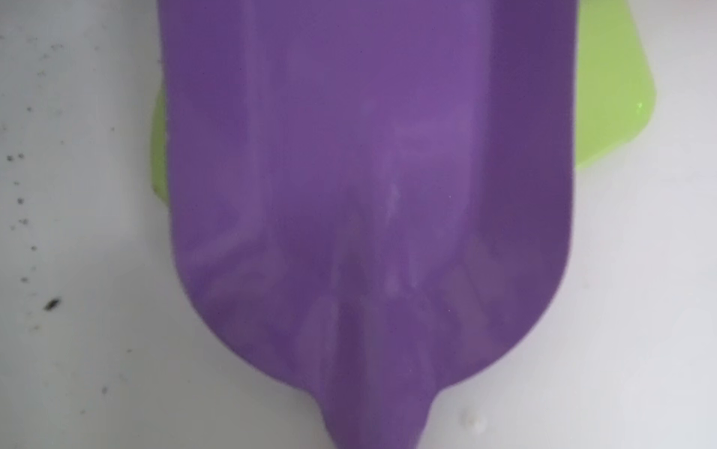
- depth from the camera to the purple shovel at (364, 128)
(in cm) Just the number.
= 9.0
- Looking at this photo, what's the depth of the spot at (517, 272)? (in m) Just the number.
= 0.091
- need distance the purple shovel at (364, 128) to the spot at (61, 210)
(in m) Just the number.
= 0.062
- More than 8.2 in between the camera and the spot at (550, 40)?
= no
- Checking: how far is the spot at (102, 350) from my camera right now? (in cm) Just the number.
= 9.7
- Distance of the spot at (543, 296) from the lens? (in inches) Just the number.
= 3.6
